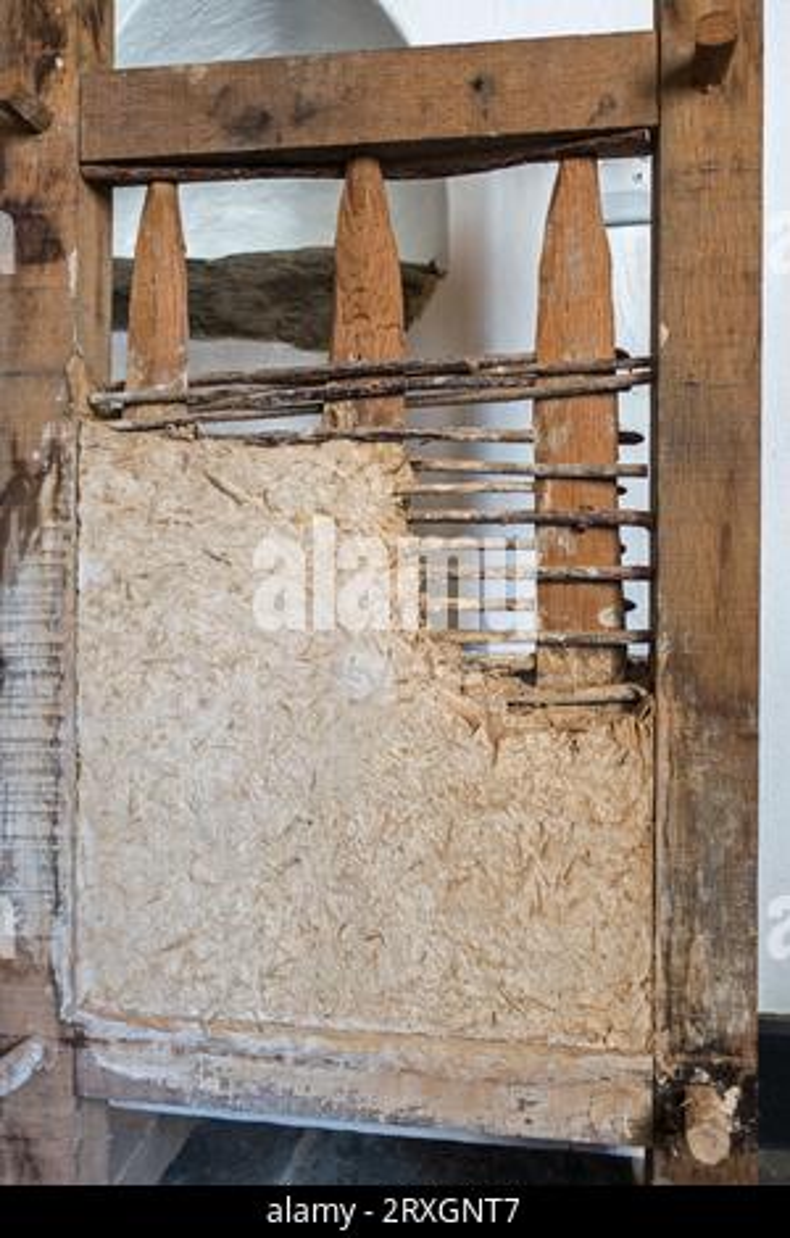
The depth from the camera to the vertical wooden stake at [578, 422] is 146cm.
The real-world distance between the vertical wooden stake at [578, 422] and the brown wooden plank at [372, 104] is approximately 44cm.
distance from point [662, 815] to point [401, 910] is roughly 32cm
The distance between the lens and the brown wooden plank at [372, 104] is 145cm.
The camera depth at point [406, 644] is 147cm.
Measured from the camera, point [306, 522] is 148cm away.
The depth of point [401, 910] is 146cm.
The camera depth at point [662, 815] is 141cm.
